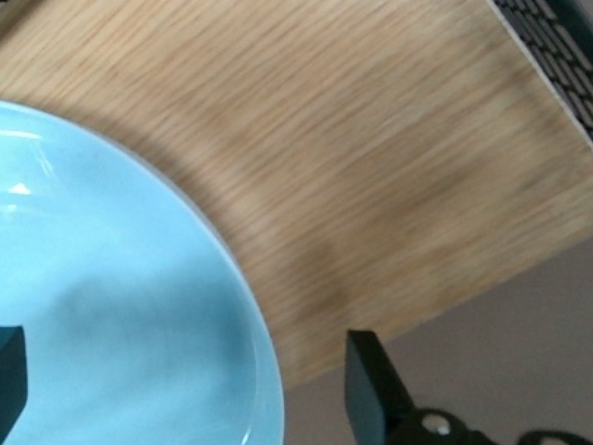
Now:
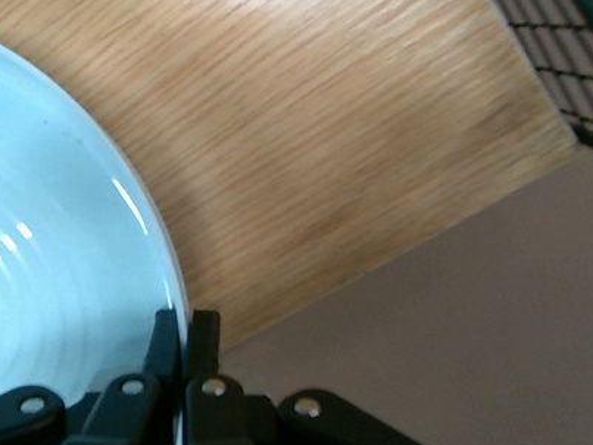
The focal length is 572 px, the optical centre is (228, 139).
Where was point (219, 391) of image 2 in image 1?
on the gripper
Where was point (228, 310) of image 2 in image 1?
[288, 357]
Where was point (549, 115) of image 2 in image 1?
out of view
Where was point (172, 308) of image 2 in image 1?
moved
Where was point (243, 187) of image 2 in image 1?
[299, 246]
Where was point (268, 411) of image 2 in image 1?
on the gripper
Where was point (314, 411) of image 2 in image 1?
on the gripper
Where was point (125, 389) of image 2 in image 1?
on the gripper
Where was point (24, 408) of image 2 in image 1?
on the gripper
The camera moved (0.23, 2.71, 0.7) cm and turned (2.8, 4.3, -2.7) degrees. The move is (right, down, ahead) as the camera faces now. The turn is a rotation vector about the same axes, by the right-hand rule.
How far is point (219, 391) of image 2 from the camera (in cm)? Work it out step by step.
Match in image 1: it moves with the camera, so can't triangulate
Depth by eye ≈ 11.6 cm
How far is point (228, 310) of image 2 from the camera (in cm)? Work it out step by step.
Match in image 1: (288, 357)
Lens distortion: small
Corrected for the turn = (288, 357) rotated by (-2.8, -4.3, 2.7) degrees = (234, 390)
Disparity in y = 390 - 310 = 80 px
Pixels from centre = 390 - 139 = 251 px
Depth = (focal length * move down - pixels from centre * move ahead) / disparity = (572 * 2.71 - 251 * 0.7) / 80 = (1550.12 - 175.7) / 80 = 1374.42 / 80 = 17.2 cm
